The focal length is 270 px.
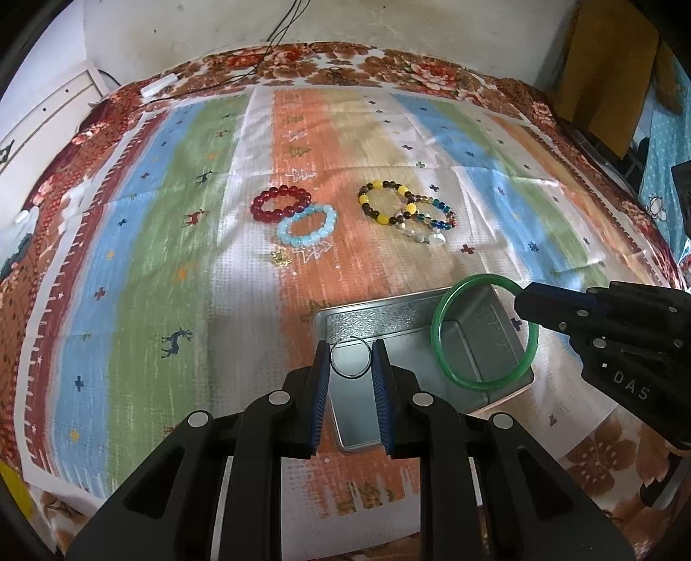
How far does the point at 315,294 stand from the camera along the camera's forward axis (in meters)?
0.250

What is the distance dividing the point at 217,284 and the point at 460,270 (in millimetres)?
260

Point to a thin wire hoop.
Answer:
(350, 357)

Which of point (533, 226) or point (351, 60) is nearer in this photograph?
point (533, 226)

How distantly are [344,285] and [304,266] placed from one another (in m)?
0.046

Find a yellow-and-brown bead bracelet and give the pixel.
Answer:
(385,202)

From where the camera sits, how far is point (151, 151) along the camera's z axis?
36.7cm

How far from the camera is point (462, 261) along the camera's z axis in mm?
294

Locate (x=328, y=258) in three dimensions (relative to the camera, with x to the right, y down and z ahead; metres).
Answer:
(-0.023, -0.028, 0.274)

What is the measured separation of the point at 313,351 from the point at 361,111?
20.44 inches

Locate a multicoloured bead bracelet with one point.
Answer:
(433, 213)

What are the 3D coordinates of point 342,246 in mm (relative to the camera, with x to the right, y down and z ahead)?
(-8, -42, 286)

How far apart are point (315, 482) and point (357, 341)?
12.3 centimetres

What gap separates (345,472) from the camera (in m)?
0.164

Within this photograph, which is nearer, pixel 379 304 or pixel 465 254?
pixel 379 304

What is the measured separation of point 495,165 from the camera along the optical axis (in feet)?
1.447

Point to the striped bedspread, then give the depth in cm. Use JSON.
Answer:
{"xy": [142, 276], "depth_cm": 23.1}

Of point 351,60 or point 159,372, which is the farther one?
point 351,60

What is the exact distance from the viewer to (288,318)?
0.763 ft

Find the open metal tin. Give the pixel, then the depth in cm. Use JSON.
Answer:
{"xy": [474, 302], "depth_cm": 20.3}

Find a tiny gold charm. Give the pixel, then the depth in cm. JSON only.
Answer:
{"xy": [280, 257], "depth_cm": 26.7}

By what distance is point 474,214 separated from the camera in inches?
13.53

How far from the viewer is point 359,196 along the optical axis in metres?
0.333
